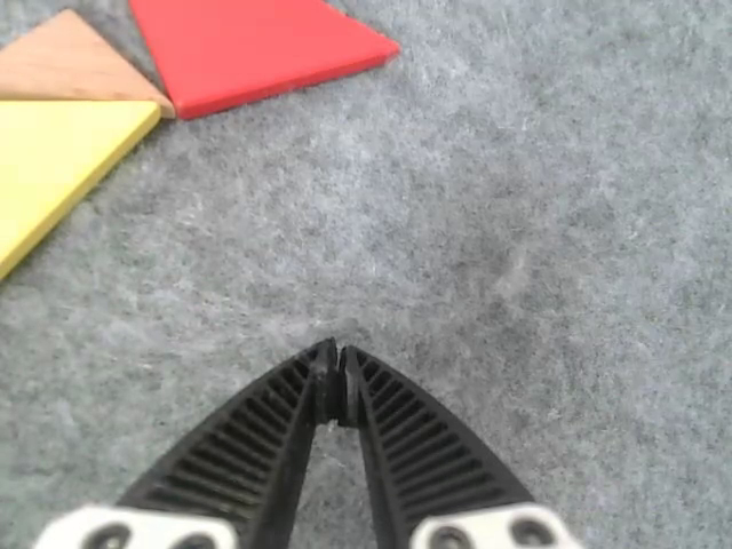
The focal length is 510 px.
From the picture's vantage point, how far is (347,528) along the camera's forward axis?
0.456 ft

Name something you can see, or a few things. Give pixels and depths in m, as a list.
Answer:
- red triangle [259,46]: 0.144 m

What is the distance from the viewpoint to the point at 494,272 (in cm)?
16.5

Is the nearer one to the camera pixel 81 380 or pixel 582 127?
pixel 81 380

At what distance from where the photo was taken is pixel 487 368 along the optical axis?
15.9 centimetres

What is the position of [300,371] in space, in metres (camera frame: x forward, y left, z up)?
(0.119, 0.018, -0.022)

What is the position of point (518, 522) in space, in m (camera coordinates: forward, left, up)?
(0.076, -0.021, -0.036)

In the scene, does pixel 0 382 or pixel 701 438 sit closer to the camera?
pixel 0 382

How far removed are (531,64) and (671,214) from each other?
7.4 cm

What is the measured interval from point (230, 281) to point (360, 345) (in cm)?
4.1

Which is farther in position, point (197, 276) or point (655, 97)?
point (655, 97)

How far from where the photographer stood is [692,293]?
0.186m

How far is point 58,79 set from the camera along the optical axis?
124 mm

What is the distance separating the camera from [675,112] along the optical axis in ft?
0.638

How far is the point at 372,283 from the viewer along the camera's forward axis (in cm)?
15.2

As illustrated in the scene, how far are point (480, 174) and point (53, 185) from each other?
120mm

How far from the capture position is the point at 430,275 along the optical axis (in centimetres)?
15.8

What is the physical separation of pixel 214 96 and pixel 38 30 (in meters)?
0.043
